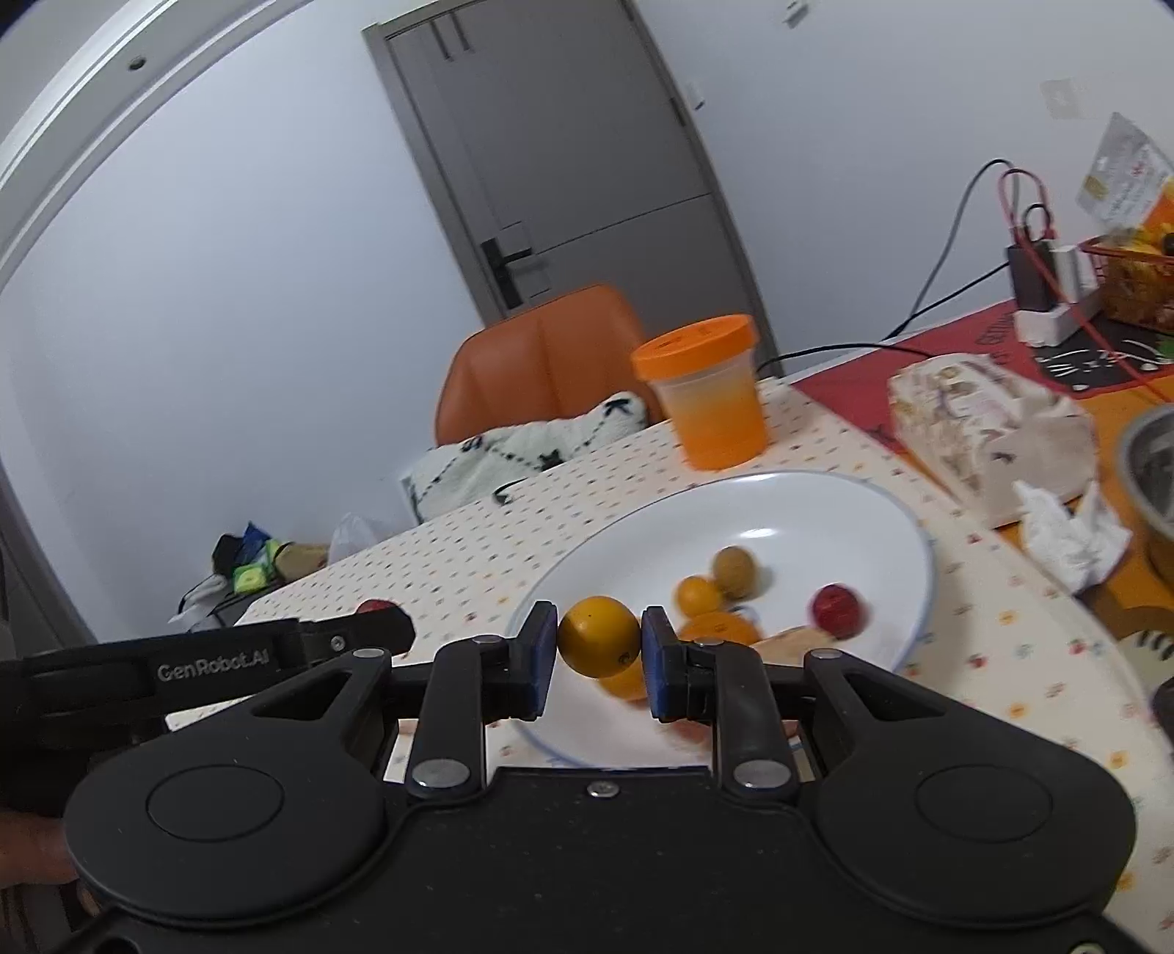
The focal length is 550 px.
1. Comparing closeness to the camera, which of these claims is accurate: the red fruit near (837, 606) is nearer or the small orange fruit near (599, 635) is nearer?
the small orange fruit is nearer
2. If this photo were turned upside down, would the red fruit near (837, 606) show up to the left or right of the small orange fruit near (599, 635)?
left
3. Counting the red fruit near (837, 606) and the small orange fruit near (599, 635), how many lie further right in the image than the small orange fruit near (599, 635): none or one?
one
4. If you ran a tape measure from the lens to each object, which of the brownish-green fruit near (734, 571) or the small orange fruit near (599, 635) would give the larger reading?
the brownish-green fruit
